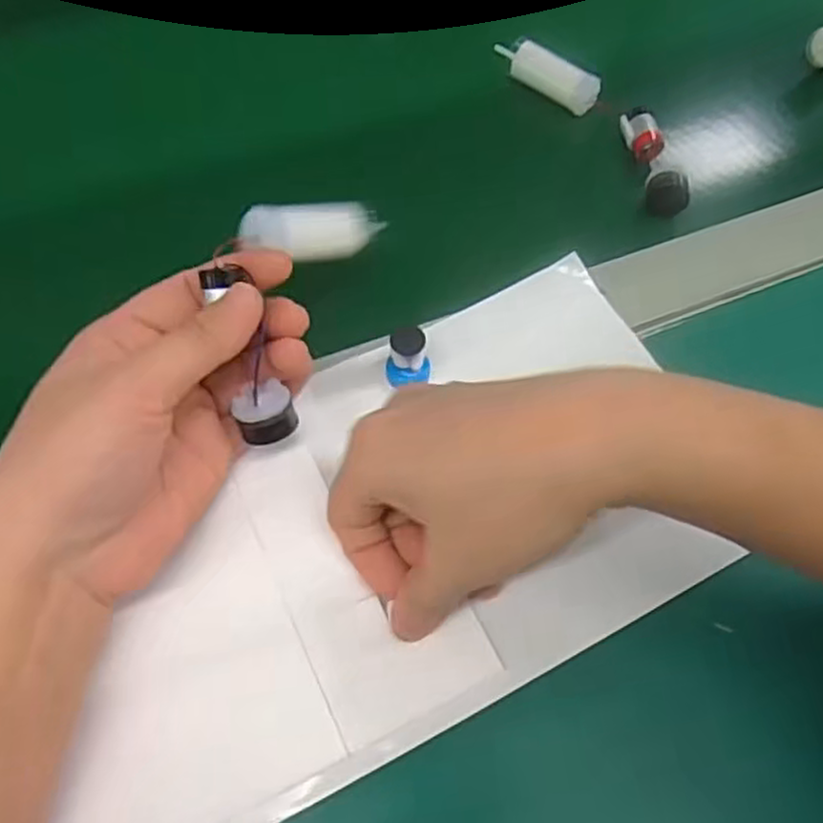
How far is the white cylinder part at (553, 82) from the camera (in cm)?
42.0
